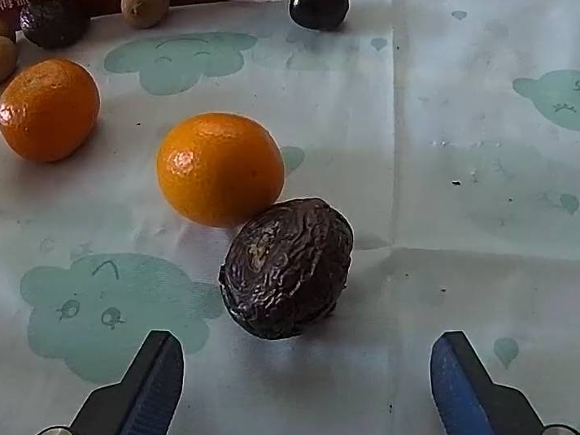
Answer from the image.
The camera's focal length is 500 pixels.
Q1. If the dark cherry-like fruit at (320, 6) were pushed toward the right edge of the photo, would it get horizontally farther from the orange at (220, 171)?
A: yes
B: no
A1. A

Q2. If both were identical tools, which would look smaller to this wrist camera, the dark cherry-like fruit at (320, 6) or the orange at (220, 171)?
A: the dark cherry-like fruit
B: the orange
A2. A

Q3. After rotating the image a quarter turn to the right, would the orange at (220, 171) sit below or above the dark cherry-like fruit at (320, 6)?
A: above
B: below
A3. A

